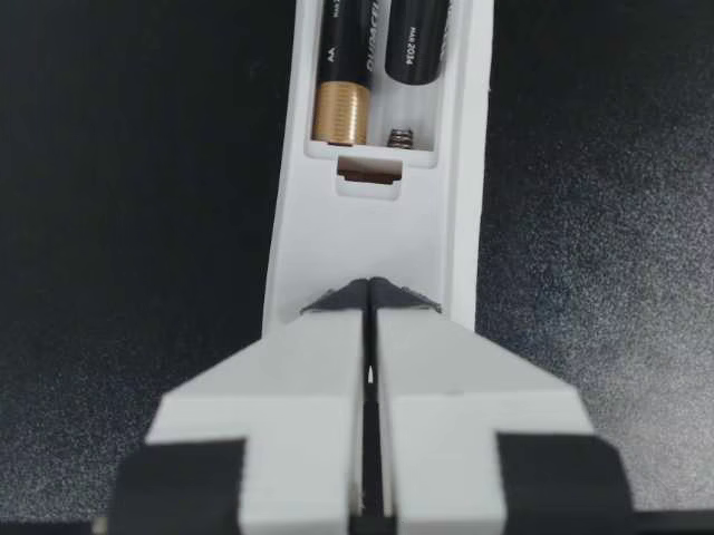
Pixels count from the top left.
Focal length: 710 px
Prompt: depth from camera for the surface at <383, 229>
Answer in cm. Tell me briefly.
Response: Looks like 16.9 centimeters.

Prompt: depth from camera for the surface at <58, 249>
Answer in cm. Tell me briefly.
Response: Looks like 19.3 centimeters.

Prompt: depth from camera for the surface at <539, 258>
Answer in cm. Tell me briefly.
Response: Looks like 19.4 centimeters.

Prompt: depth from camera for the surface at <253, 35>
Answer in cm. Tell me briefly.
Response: Looks like 20.0 centimeters.

